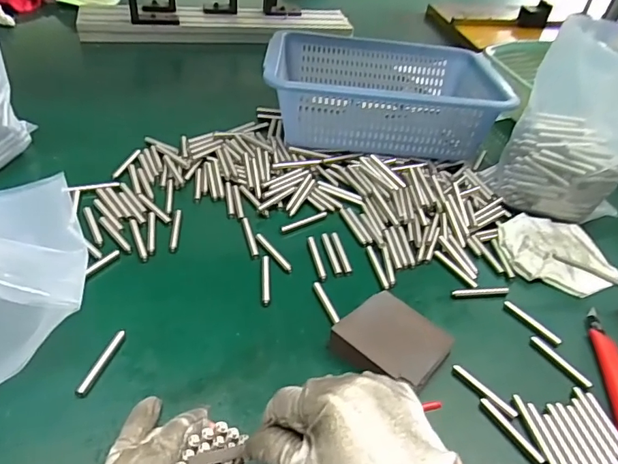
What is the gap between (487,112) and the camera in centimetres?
57.4

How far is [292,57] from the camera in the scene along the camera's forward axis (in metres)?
0.736

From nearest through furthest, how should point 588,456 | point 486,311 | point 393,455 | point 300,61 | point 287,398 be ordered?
point 393,455 → point 287,398 → point 588,456 → point 486,311 → point 300,61

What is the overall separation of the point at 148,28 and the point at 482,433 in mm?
830

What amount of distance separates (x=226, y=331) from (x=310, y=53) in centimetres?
48.5

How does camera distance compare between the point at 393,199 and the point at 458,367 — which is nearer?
the point at 458,367

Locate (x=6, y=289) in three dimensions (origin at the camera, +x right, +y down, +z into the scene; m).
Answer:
(-0.204, 0.039, 0.334)

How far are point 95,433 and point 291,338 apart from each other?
161 mm

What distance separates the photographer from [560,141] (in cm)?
55.0

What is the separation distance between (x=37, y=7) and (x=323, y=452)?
103.3cm

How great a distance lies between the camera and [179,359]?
1.304 ft

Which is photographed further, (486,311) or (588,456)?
(486,311)

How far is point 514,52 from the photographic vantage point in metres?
0.797

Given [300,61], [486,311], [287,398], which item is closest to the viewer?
[287,398]

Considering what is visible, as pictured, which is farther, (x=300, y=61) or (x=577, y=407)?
(x=300, y=61)

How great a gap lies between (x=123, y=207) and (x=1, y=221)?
11.4cm

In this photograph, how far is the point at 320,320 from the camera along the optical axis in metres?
0.439

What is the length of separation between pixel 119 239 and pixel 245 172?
0.166 m

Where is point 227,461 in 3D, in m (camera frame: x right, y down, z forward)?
(-0.048, 0.136, 0.290)

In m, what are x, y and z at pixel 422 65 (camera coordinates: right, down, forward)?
(0.174, -0.254, 0.744)

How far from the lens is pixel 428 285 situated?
483 mm

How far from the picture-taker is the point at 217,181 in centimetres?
57.3

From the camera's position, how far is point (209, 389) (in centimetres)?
37.8
